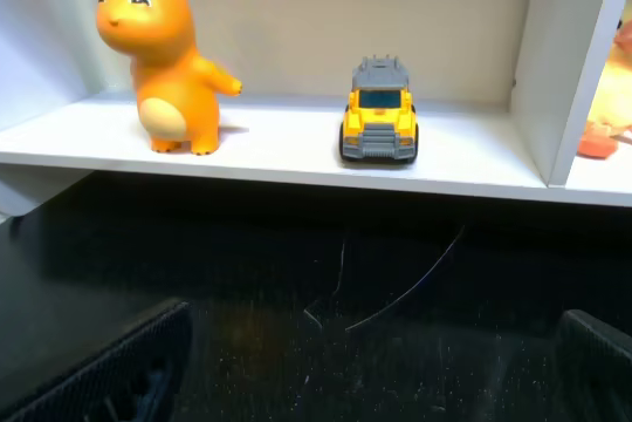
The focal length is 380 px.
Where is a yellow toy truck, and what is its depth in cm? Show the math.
Pixel: (379, 109)
Edge pixels: (347, 107), (414, 110)
Span in the image = sqrt((414 - 347)^2 + (110 - 107)^2) = 67 px
Physical span ≈ 5.2 cm
Distance = focal length * physical span / span in the image = 380 * 5.2 / 67 = 29.5 cm
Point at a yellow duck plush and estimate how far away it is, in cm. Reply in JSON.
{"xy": [625, 88], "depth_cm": 31.7}
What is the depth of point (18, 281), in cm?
33.6
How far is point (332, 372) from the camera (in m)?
0.256
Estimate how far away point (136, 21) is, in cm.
25.4
